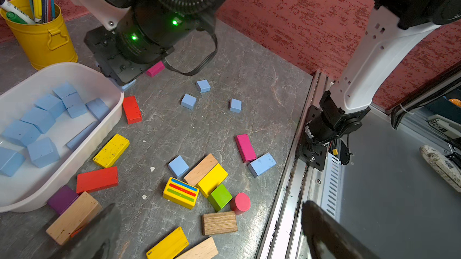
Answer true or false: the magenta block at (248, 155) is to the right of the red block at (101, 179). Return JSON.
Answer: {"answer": "true"}
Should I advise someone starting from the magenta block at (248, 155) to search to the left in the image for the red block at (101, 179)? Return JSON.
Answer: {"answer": "yes"}
